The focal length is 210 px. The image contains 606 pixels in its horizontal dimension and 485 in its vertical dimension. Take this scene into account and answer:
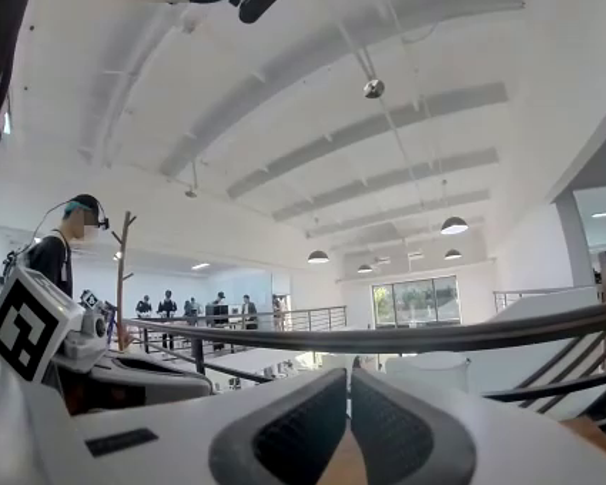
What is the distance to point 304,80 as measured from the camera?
7.710 ft

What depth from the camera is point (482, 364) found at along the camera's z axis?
136.9 centimetres

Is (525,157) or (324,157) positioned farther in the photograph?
(324,157)

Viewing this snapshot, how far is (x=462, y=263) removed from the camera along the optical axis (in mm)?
4880

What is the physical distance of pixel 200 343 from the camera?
4.507ft

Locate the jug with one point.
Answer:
[431,371]

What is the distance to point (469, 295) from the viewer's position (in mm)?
4475

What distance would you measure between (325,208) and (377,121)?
8.769 feet

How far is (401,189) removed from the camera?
457.3 centimetres

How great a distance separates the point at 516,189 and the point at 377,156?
2722 millimetres

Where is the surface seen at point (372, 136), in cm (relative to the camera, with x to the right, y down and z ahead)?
(109.0, -179.3, 327.8)

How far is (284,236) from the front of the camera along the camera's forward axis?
6197 millimetres

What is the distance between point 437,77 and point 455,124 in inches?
38.98

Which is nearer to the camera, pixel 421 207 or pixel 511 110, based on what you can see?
pixel 511 110

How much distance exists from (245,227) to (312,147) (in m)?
2.66

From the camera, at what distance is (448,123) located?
2.80m

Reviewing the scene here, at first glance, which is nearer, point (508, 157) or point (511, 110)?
point (511, 110)

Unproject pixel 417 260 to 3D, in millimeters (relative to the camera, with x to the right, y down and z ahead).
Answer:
(3293, 485, 5634)
